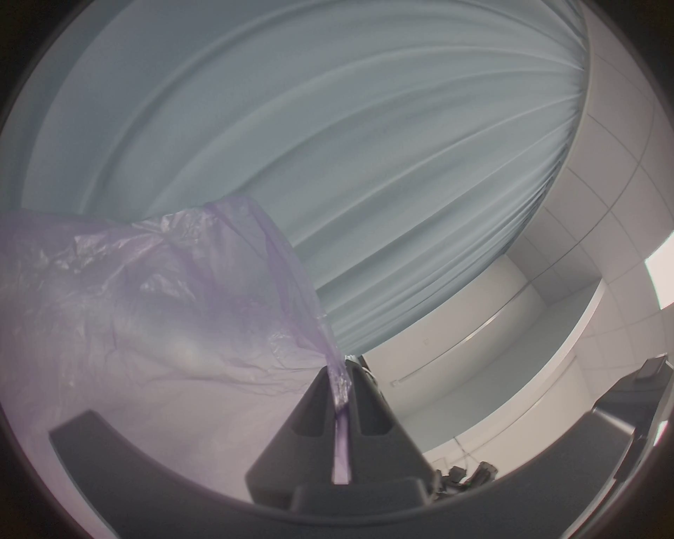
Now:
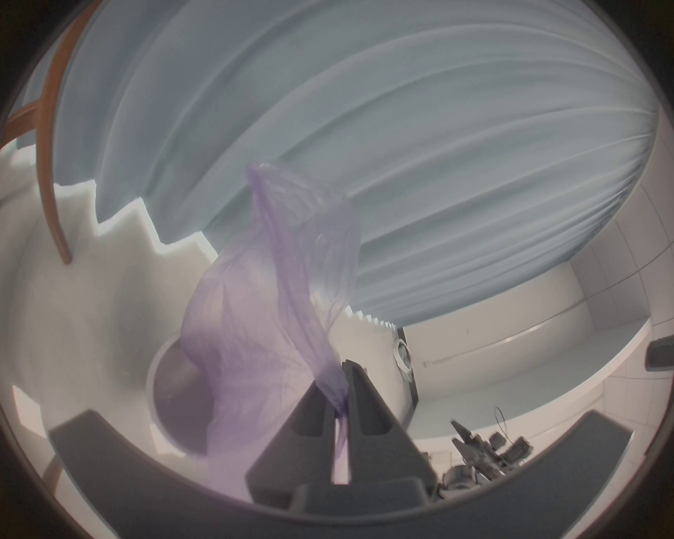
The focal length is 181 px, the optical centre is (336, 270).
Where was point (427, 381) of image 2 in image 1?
[398, 400]
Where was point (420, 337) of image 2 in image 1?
[382, 359]
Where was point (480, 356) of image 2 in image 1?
[443, 363]
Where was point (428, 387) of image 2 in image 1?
[400, 405]
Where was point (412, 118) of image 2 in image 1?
[296, 189]
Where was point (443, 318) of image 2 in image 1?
[398, 336]
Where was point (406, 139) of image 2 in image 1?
[291, 216]
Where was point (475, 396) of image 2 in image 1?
[448, 401]
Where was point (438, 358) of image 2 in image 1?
[404, 375]
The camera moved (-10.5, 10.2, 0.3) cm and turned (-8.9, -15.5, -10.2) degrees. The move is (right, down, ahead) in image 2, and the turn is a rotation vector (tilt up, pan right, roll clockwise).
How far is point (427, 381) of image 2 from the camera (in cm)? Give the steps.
Same point in image 1: (398, 400)
Lens distortion: too large to triangulate
Depth by eye ≈ 191.7 cm
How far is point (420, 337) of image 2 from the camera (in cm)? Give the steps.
Same point in image 1: (382, 359)
Lens distortion: too large to triangulate
Depth by eye ≈ 211.5 cm
